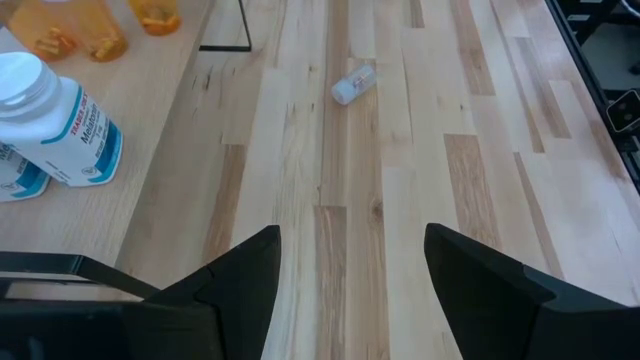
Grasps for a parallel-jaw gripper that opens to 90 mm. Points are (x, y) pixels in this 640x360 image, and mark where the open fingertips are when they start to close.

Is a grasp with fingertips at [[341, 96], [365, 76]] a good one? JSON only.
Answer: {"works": false, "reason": "too_narrow"}

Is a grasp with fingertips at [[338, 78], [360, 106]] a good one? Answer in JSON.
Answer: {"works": true}

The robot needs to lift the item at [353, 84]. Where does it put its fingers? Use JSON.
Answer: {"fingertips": [[339, 77], [368, 95]]}

